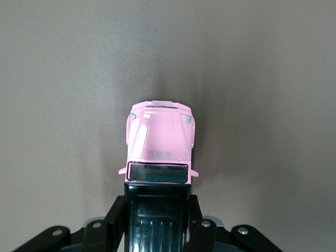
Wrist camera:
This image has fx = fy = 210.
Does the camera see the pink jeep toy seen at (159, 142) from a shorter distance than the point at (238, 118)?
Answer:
Yes.
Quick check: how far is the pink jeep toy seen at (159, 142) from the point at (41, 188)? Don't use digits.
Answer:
One hundred twenty-one millimetres.
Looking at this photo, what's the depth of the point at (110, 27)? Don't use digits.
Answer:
One hundred fifty-eight millimetres.
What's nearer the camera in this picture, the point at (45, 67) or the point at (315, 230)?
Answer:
The point at (45, 67).
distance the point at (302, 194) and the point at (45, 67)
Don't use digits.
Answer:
Two hundred forty-four millimetres.
